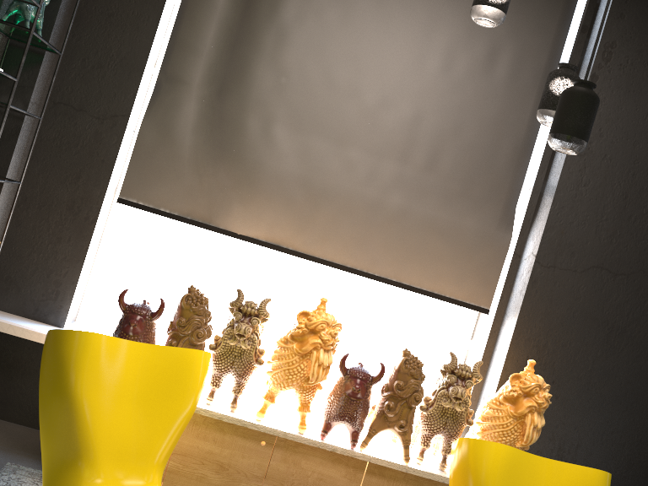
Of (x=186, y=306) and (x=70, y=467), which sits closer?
(x=70, y=467)

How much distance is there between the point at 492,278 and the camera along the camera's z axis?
428 cm

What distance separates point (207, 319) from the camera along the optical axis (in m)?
3.52

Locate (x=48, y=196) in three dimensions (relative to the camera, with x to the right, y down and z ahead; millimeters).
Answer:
(-1494, -255, 4025)

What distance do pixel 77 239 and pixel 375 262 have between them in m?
1.64

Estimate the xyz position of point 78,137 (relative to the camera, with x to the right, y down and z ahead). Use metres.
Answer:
(-1.34, -0.58, 4.03)

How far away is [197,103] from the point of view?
408 centimetres

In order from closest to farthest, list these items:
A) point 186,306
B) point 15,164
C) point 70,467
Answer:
point 70,467 → point 186,306 → point 15,164

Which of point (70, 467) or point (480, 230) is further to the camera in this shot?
point (480, 230)

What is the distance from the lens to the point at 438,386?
3.68 m

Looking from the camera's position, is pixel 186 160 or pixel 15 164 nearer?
pixel 15 164

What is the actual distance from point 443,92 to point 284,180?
1.03 metres

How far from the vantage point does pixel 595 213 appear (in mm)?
4095

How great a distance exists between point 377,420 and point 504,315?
1.10 meters

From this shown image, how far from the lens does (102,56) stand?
4013 mm

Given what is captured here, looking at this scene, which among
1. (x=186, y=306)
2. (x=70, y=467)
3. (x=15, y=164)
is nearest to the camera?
(x=70, y=467)

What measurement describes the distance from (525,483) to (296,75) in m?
2.38

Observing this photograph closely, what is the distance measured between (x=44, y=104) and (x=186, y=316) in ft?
4.26

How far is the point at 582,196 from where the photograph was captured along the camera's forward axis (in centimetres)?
408

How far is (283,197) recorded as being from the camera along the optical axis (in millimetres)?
4131

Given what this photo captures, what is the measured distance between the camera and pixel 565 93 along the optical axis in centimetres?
235

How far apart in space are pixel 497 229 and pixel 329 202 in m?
0.97

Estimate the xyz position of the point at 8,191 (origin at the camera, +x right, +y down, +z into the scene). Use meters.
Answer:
(-1.63, -0.27, 3.82)
